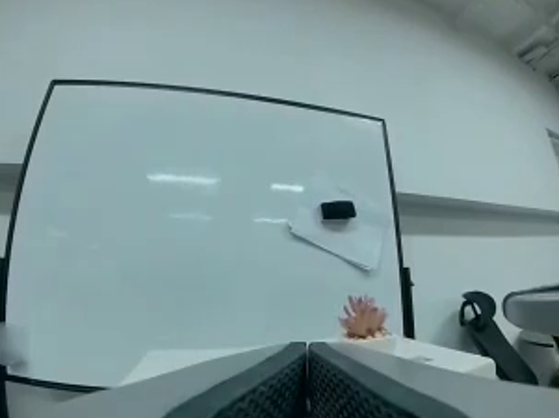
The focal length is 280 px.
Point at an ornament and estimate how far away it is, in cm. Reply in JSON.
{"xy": [364, 316], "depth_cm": 26.8}
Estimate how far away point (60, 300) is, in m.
0.559
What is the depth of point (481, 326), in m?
1.019
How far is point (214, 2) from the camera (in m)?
1.128
